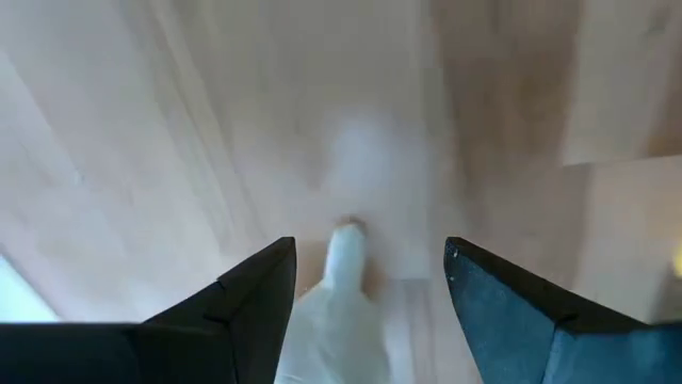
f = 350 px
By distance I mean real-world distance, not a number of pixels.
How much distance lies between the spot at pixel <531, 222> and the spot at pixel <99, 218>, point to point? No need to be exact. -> 17 centimeters
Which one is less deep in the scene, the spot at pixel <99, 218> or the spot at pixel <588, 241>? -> the spot at pixel <588, 241>
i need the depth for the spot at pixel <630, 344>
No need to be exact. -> 5 centimeters
